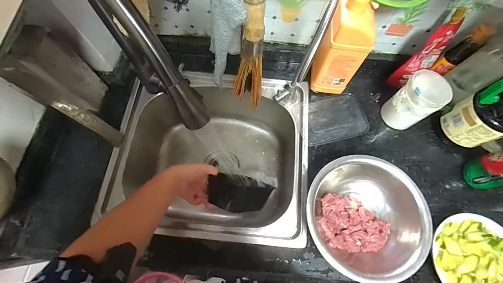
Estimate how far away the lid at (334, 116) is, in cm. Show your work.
Edge pixels: (308, 135), (368, 121)
Physical span ≈ 15.4 cm
Span in pixels = √((368 - 308)² + (135 - 121)²) = 62 px
Focal length ≈ 230 px
Depth = focal length · physical span / span in pixels = 230 · 15.4 / 62 = 57.1 cm
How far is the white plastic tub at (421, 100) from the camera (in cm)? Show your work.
Edge pixels: (384, 122), (444, 78)
Physical span ≈ 16.8 cm
Span in pixels = √((444 - 384)² + (122 - 78)²) = 74 px
Depth = focal length · physical span / span in pixels = 230 · 16.8 / 74 = 52.2 cm
